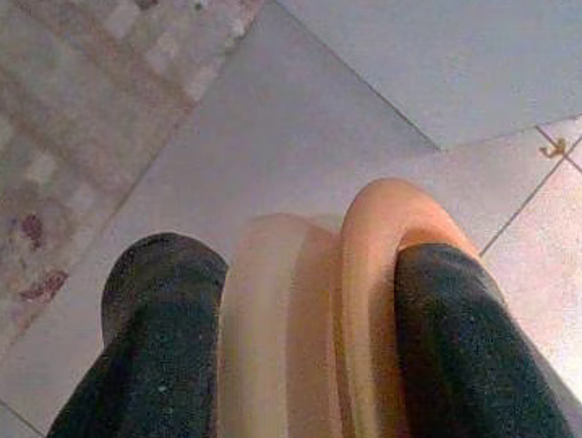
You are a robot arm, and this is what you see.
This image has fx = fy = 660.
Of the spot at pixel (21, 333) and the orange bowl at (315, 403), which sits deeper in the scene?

spot at pixel (21, 333)

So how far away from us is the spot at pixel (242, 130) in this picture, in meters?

0.673

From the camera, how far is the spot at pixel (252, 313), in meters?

0.077

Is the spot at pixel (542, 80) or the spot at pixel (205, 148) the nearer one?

spot at pixel (542, 80)

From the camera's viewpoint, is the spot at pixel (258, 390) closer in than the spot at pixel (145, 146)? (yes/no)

Yes

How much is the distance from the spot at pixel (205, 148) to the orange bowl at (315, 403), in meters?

0.613

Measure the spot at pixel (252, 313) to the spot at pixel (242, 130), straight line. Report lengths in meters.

0.606

